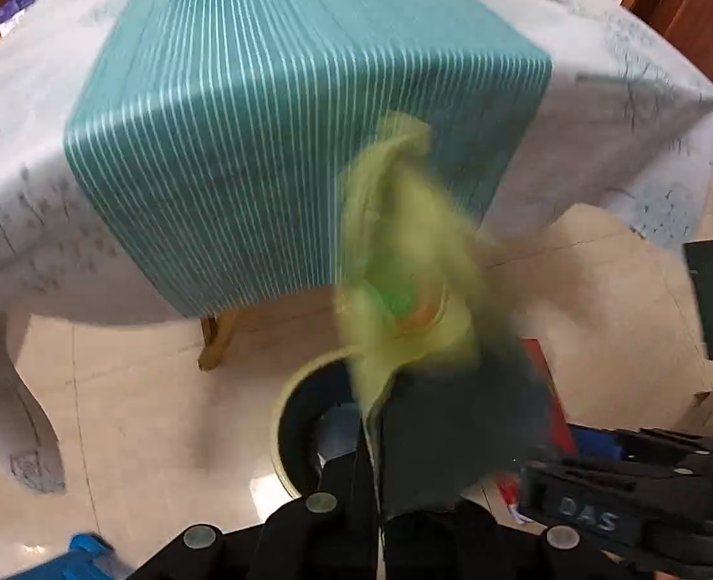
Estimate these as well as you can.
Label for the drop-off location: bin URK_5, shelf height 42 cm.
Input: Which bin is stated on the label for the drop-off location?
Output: The label states bin URK_5.
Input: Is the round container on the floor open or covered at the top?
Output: Open at the top
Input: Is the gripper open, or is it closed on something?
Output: Closed on an item
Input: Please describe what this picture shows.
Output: A black gripper holds a blurred yellow-green and dark item above a round container on a tiled floor, beside a table covered with a pale cloth and a teal striped runner.
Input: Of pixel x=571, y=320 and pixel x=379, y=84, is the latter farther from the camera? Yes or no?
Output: No
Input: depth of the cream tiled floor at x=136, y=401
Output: 30.0 inches
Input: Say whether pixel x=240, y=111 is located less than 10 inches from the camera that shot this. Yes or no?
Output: Yes
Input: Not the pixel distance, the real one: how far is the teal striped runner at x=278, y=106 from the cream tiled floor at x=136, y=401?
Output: 32.3 inches
